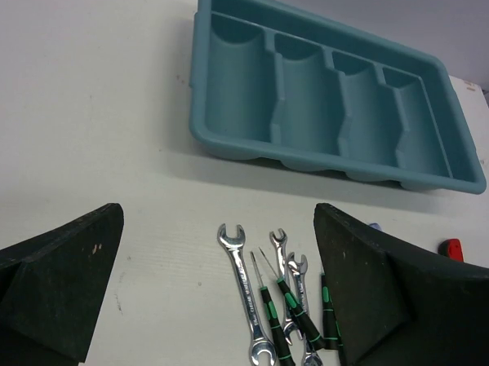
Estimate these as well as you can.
- What's the distance between the gripper's fingertips and the long wrench located at (x=261, y=345) in centimetres?
- 30.7cm
- How far to go forward till I'm level with the screwdriver located at (x=306, y=325) in centimetres?
- 2.4cm
- How far must you still advance to be level with the handle located at (x=330, y=328) in centimetres?
- 2.4cm
- In the left-right direction, how far is the handle located at (x=330, y=328) from the fingers in centimetres?
- right: 13.8cm
- hmm, the screwdriver located at (x=306, y=325)... left of my hand or right?
- right
